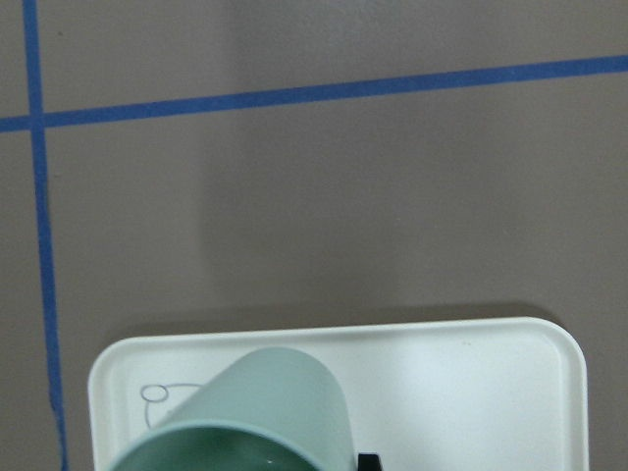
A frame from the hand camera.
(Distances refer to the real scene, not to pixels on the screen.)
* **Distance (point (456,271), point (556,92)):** 12.4 cm.
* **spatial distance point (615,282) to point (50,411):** 38.3 cm.
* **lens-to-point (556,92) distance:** 27.4 cm.
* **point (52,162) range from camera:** 30.6 cm.
